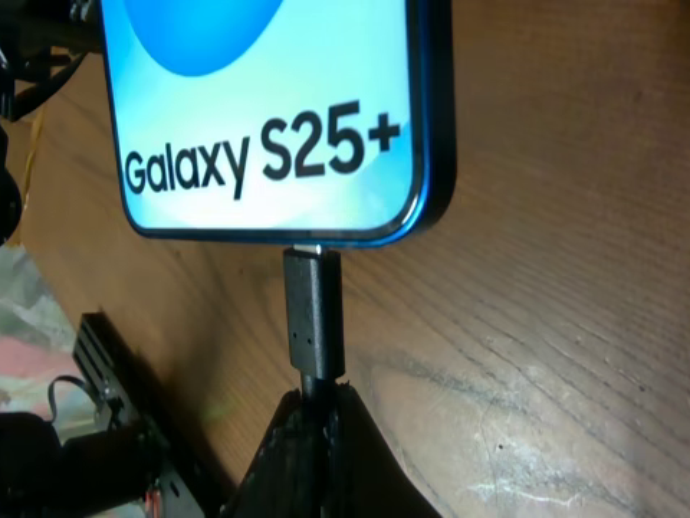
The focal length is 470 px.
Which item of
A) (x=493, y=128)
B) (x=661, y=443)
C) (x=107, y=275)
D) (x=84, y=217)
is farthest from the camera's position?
(x=84, y=217)

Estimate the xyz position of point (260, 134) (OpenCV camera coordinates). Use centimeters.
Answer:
(-1.2, -1.8, 6.7)

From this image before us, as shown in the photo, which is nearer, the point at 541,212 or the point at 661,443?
the point at 661,443

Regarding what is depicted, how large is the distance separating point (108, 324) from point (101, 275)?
6.1cm

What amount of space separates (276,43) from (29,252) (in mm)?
799

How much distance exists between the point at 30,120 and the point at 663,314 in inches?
33.91

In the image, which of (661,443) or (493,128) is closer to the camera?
(661,443)

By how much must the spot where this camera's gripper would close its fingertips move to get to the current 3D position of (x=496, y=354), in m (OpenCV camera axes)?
(0.083, 0.013, 0.144)

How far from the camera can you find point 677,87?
7.84 inches

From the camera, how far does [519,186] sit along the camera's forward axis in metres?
0.236

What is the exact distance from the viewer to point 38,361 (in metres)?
0.885

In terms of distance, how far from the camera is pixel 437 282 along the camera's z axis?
0.261 meters

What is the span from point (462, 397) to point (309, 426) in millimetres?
192

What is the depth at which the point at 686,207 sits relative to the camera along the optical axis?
19.5 centimetres

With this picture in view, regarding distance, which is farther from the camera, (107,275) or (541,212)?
(107,275)

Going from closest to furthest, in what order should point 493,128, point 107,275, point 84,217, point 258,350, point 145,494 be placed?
point 493,128 → point 258,350 → point 145,494 → point 107,275 → point 84,217

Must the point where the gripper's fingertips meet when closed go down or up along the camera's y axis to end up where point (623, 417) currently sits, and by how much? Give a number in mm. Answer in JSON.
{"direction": "down", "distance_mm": 32}

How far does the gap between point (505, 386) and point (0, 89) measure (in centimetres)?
24.4

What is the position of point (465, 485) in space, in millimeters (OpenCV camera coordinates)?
(61, 117, 245)

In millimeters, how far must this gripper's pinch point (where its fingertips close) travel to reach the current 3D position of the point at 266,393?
260

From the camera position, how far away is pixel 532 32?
9.32 inches

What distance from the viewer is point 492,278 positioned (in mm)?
242

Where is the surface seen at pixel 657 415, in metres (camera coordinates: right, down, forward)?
(0.126, 0.063, 0.198)

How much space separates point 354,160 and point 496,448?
0.719 ft

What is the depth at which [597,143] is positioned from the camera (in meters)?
0.216

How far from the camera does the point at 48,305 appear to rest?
0.848 meters

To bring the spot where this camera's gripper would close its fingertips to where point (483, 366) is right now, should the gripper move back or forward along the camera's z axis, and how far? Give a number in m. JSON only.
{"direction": "forward", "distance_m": 0.148}
